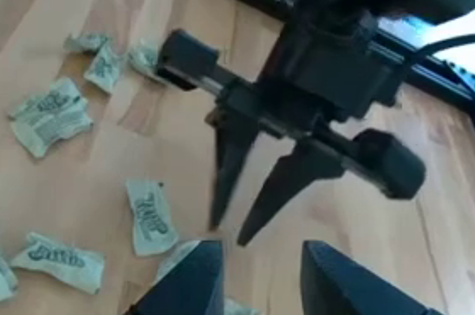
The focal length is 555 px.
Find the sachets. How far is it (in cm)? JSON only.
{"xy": [56, 264], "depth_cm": 30.9}
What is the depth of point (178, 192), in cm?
40.2
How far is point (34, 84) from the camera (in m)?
0.405
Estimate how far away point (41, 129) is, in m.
0.374
